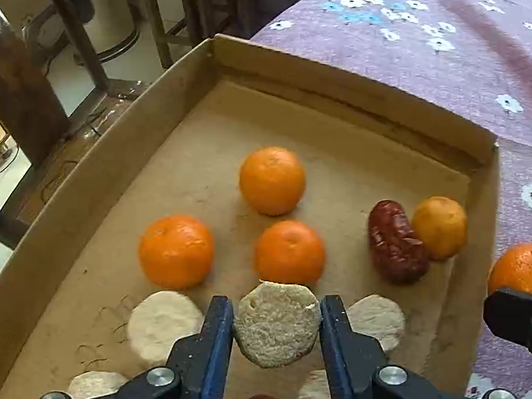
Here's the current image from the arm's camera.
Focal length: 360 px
Input: To tow the dark red date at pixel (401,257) closer to the centre of the photo, which side of it should the rope be tied to, right or left? Return JSON.
Output: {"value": "left"}
Input: If the robot shifts sideways to the camera's right, does it go toward or away from the dark red date? Return JSON.
Output: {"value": "toward"}
